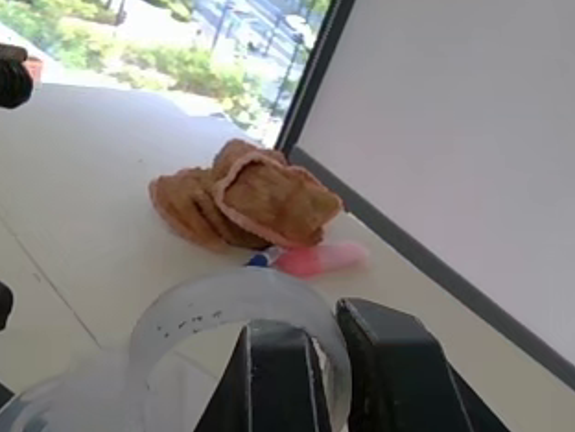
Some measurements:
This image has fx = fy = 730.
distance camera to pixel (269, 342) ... 8cm
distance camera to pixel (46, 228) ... 57cm
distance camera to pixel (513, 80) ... 78cm
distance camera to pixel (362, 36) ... 91cm
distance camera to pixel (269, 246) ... 63cm
